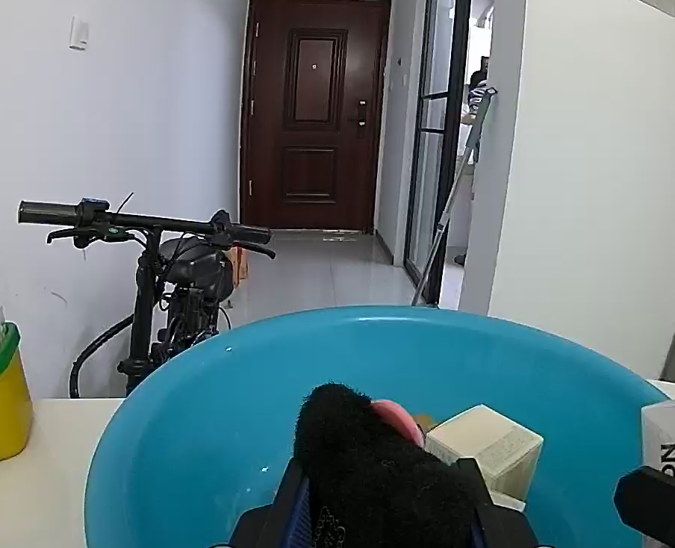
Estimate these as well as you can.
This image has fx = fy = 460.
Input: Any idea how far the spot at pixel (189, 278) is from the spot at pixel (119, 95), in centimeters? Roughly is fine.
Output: 73 centimeters
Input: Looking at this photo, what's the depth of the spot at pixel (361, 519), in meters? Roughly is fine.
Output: 0.09 meters
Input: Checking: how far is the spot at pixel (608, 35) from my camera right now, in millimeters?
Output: 1232 millimeters
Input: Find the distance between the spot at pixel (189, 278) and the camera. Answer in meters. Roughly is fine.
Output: 1.16 meters
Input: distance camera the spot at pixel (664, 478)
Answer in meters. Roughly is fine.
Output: 0.09 meters
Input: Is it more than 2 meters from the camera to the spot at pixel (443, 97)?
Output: yes
